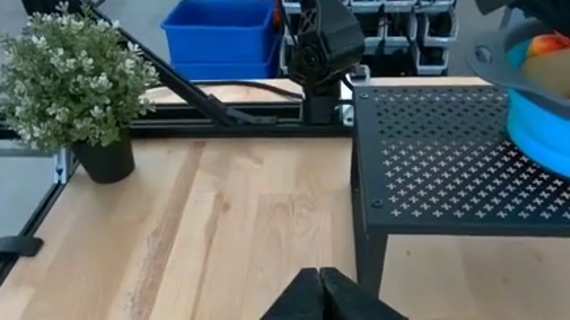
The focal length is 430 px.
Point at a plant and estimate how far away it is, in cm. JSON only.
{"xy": [76, 79], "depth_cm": 46.0}
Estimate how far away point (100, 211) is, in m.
0.556
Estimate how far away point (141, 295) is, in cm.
45.5
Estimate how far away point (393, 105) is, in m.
0.443
